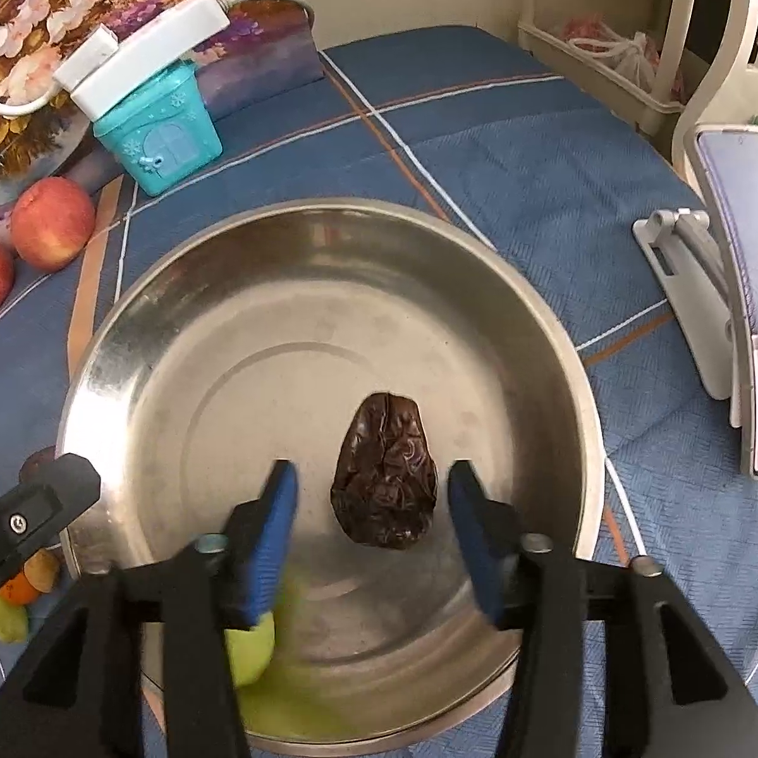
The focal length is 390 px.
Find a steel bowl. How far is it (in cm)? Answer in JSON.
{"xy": [258, 265], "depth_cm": 18.1}
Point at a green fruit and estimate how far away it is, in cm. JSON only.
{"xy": [250, 651], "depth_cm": 10.2}
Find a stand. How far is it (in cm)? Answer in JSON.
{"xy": [698, 305], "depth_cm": 14.5}
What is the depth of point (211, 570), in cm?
6.5
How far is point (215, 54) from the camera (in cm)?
22.1
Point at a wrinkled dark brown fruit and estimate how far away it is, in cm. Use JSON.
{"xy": [385, 472], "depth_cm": 11.0}
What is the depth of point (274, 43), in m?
0.23
